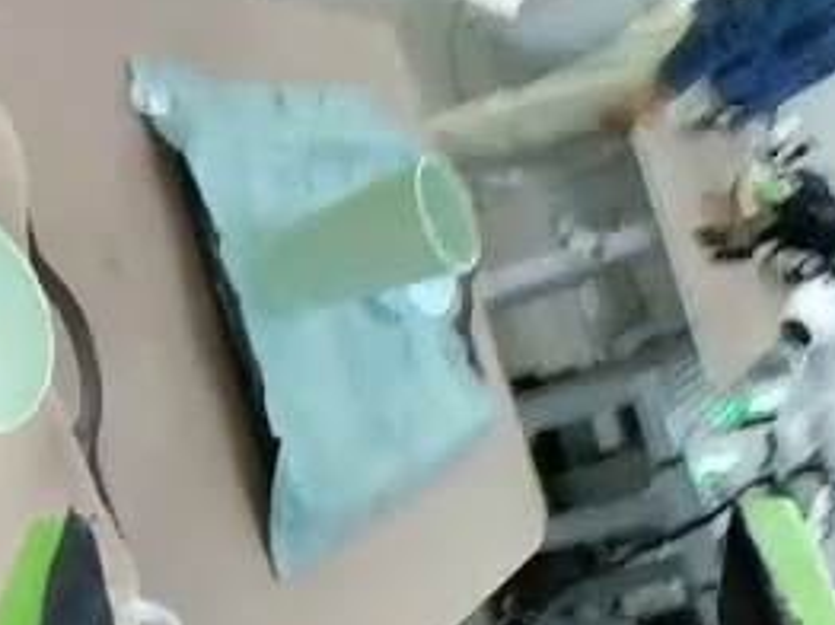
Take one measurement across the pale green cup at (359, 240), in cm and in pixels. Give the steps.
True span ≈ 7.1 cm
Endpoints: (342, 200), (380, 291)
Apparent span = √((380 - 342)² + (291 - 200)²) = 99 px
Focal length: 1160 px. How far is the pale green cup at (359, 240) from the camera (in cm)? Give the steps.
Distance from the camera = focal length × true span / apparent span = 1160 × 7.1 / 99 = 83.2 cm
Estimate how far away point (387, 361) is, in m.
1.007
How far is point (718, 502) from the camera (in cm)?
245.7
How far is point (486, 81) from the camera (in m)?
4.319
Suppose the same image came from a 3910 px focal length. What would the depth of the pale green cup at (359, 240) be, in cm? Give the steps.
Distance from the camera = focal length × true span / apparent span = 3910 × 7.1 / 99 = 280.4 cm
